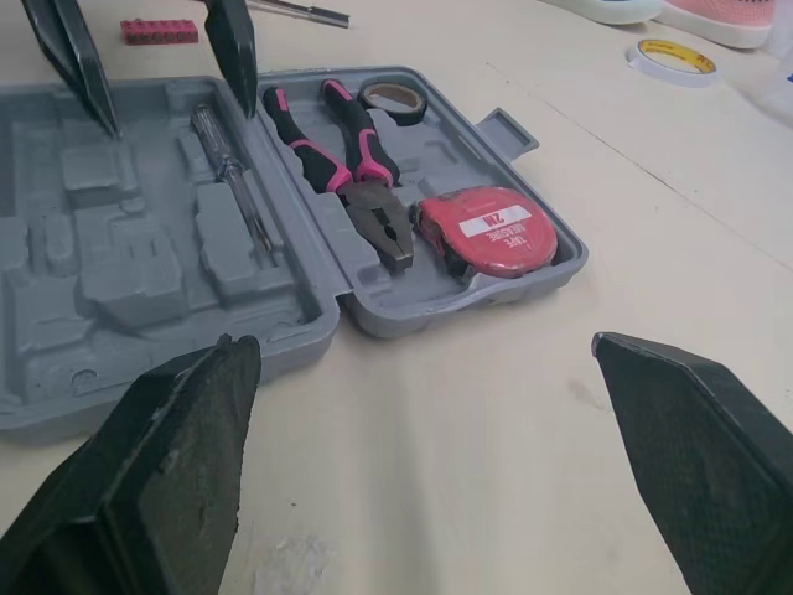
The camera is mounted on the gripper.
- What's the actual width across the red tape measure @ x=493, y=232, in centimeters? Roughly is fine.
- Best guess: 7 centimeters.
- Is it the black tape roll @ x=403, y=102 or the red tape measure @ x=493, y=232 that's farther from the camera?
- Probably the black tape roll.
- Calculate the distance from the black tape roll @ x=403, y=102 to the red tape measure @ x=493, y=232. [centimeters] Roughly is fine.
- Approximately 14 centimeters.
